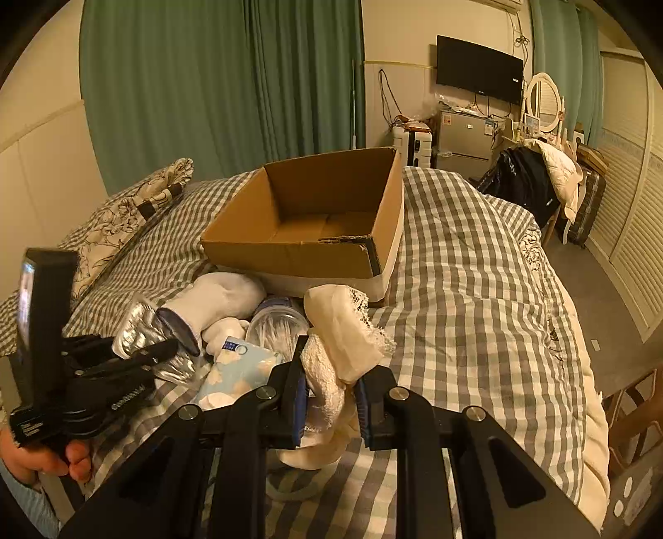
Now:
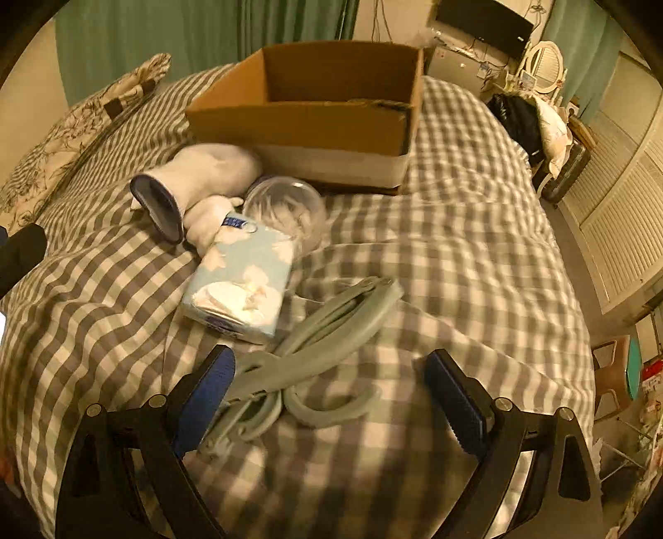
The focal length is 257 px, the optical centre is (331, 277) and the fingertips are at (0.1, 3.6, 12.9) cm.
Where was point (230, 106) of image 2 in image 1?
[232, 243]
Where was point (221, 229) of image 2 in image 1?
[221, 351]
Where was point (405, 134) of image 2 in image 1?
[371, 260]
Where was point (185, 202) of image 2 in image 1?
[200, 325]
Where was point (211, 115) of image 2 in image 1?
[219, 247]
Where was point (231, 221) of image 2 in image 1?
[228, 345]
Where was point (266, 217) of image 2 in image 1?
[268, 335]
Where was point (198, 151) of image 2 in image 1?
[211, 280]
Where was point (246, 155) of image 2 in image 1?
[249, 283]
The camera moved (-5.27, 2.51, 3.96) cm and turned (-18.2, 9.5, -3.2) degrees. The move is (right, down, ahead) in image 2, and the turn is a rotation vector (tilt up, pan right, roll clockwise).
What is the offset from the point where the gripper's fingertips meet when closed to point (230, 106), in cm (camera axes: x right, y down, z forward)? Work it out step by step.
Same point in image 1: (232, 243)
Lens distortion: too large to triangulate
Depth by eye ≈ 16.5 cm
Right of the camera ≈ -8.3 cm
Down from the camera ≈ -14.2 cm
Offset = (right, down, depth) - fingertips = (-8.3, -14.2, 16.5) - (0.1, 3.6, 12.9) = (-8.4, -17.8, 3.6) cm
If I closed now, would that point be between the fingertips? no
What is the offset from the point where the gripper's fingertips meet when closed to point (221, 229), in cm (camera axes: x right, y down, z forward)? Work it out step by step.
Same point in image 1: (221, 351)
Lens distortion: too large to triangulate
Depth by eye ≈ 14.0 cm
Right of the camera ≈ -6.5 cm
Down from the camera ≈ -2.9 cm
Offset = (right, down, depth) - fingertips = (-6.5, -2.9, 14.0) - (0.1, 3.6, 12.9) = (-6.6, -6.5, 1.1) cm
If I closed now, would that point be between the fingertips? no
